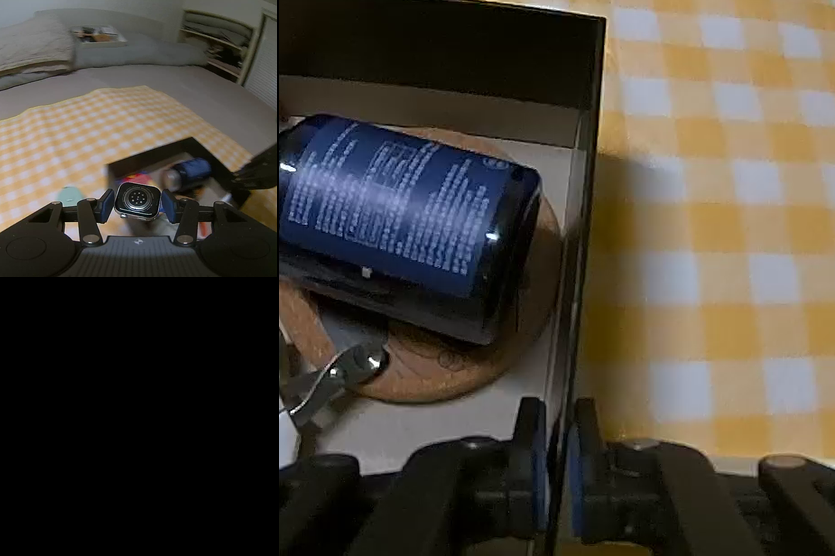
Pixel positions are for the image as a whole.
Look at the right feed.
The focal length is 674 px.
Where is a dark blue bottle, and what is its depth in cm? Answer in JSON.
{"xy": [385, 220], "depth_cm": 16.5}
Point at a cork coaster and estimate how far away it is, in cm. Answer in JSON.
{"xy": [439, 369], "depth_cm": 20.0}
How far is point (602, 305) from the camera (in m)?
0.224
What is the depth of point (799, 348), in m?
0.224
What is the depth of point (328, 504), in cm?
7.6
